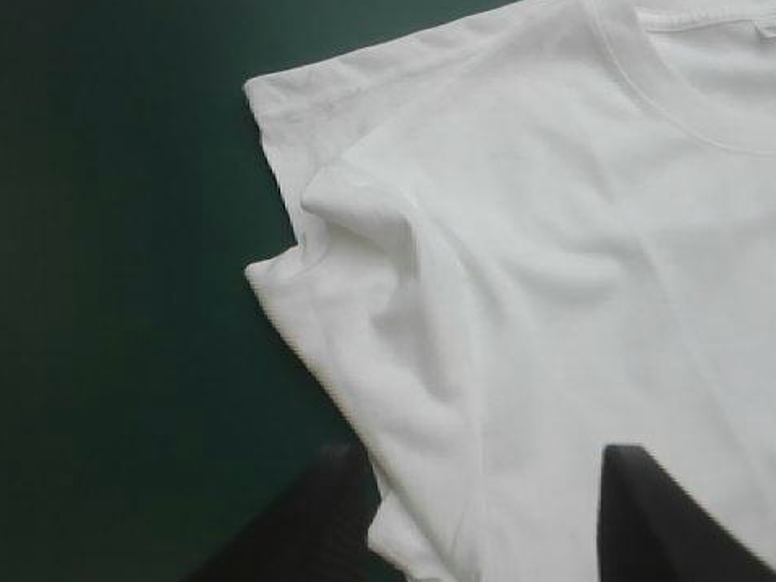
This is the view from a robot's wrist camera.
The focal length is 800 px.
(1) In the wrist cam view, is the neck label @ [763, 33] up or down from where the gripper points, and by how much? Report lengths in centimeters. Reply in plain English.
Solution: Relative to where the jaws point in the wrist view, the neck label @ [763, 33] is 4.9 cm up.
(2) Can you see if the neck label @ [763, 33] is left of the fingertips?
Solution: nope
(3) remaining fingertip advance to the neck label @ [763, 33]? Report lengths in centimeters. Reply in plain English.
Solution: Depth-wise, along the approach, the neck label @ [763, 33] lies in front of the fingers by 32.8 cm.
